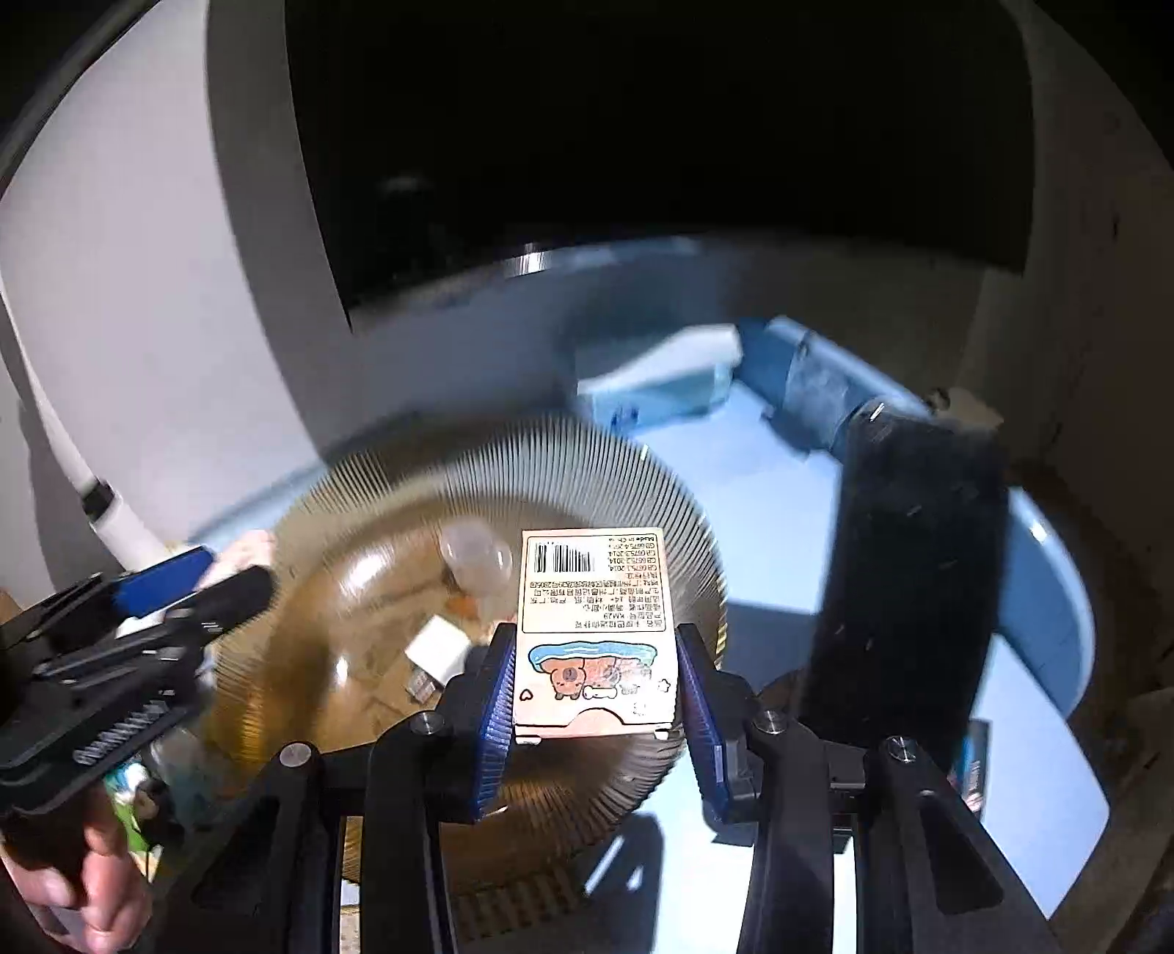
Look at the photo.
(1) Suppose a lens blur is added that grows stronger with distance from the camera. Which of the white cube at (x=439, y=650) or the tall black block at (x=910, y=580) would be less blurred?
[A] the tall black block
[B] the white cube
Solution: A
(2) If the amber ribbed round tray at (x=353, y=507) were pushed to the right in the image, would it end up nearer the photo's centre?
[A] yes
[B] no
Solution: A
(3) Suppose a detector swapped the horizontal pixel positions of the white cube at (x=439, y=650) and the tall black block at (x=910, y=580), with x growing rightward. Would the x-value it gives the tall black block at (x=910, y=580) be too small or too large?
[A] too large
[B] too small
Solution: B
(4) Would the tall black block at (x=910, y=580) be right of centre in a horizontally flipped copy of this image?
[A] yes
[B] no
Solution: B
